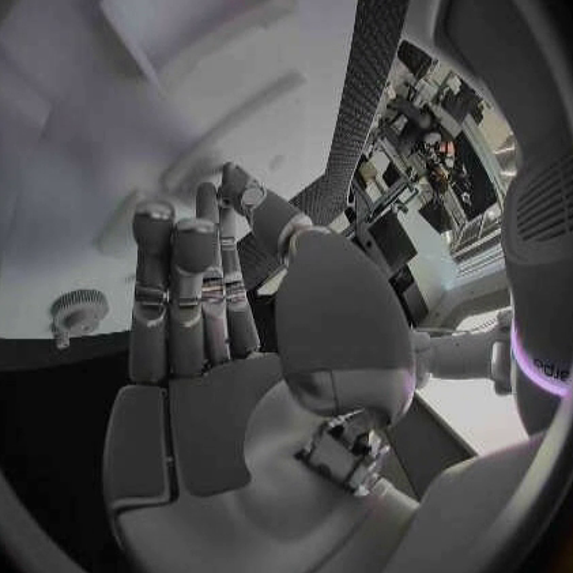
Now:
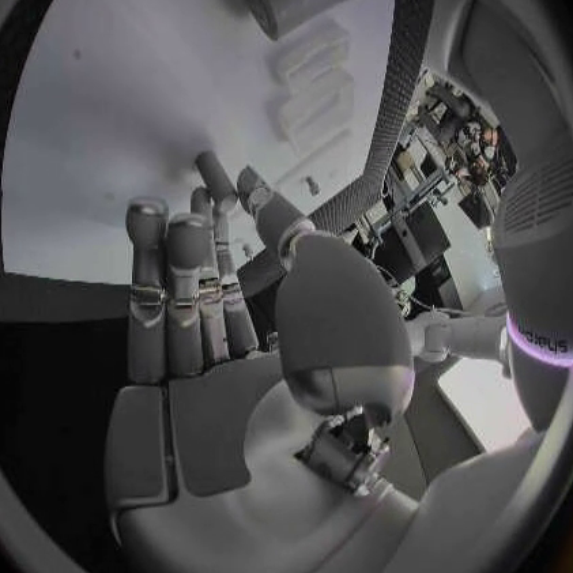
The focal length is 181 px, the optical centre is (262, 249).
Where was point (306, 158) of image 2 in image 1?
[217, 128]
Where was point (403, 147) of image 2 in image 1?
[366, 157]
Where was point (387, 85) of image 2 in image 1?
[360, 24]
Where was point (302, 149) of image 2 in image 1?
[200, 103]
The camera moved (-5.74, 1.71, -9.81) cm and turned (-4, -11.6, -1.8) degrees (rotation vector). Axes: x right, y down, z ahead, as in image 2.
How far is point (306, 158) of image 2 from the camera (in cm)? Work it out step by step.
Same point in image 1: (217, 128)
Lens distortion: too large to triangulate
Depth by eye: about 19.8 cm
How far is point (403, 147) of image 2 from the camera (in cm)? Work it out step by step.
Same point in image 1: (366, 157)
Lens distortion: too large to triangulate
Depth by eye: about 99.8 cm
